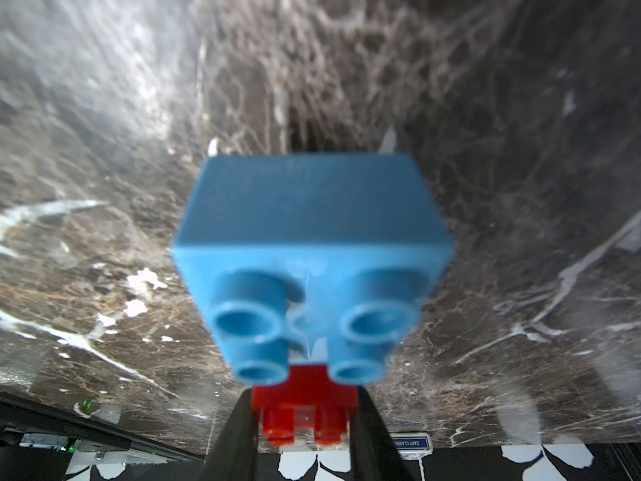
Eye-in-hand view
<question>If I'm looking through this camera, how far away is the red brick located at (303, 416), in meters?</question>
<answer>0.081 meters</answer>
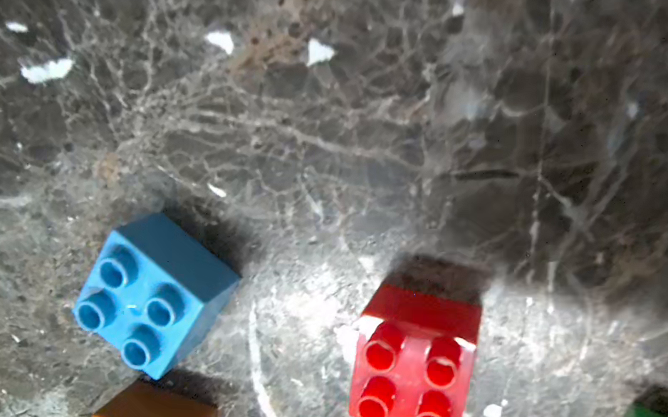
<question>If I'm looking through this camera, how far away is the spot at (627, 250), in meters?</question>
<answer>0.116 meters</answer>
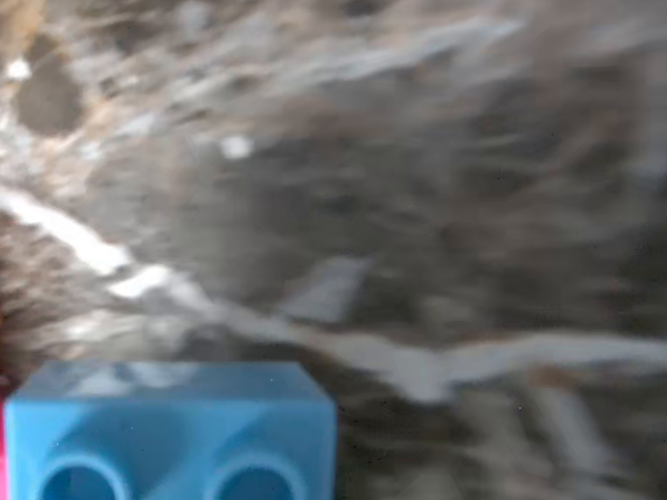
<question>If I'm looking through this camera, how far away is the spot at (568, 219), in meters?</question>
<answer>0.083 meters</answer>
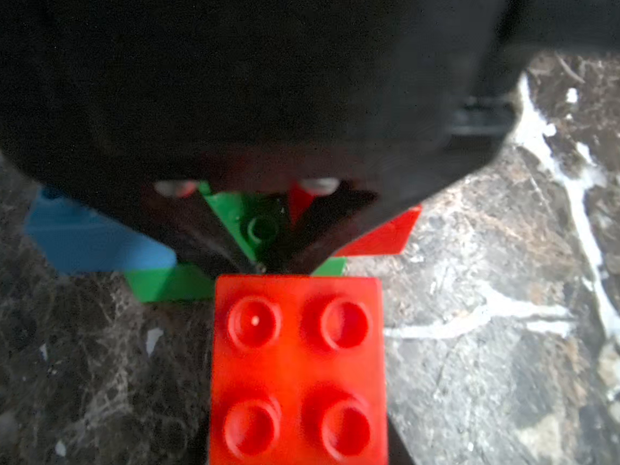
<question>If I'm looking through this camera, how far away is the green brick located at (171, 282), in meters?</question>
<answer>0.106 meters</answer>
